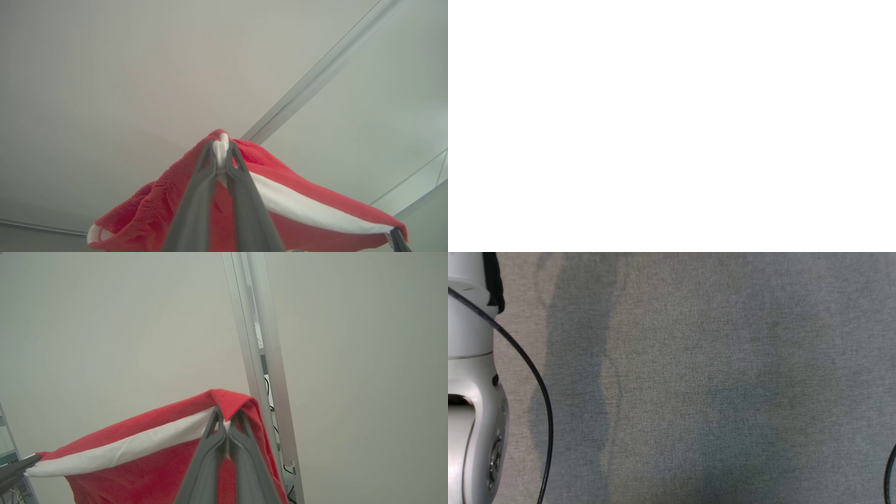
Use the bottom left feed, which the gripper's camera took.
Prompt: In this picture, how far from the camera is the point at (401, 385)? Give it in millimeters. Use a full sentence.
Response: Looking through the camera, the point at (401, 385) is about 307 mm away.

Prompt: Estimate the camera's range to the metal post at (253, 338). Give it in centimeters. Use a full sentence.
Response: The camera sees the metal post at (253, 338) at a depth of 38.2 cm.

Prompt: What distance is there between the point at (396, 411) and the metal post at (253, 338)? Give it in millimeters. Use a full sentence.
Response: The metal post at (253, 338) lies at a distance from the point at (396, 411) of about 285 mm.

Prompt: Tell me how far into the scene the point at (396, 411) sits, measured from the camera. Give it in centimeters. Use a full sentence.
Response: From the viewpoint of this photo, the point at (396, 411) is 31.3 cm away.

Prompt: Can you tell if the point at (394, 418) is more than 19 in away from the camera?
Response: no

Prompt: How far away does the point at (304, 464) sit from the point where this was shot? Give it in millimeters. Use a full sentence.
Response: Seen from the camera, the point at (304, 464) lies at a depth of 378 mm.

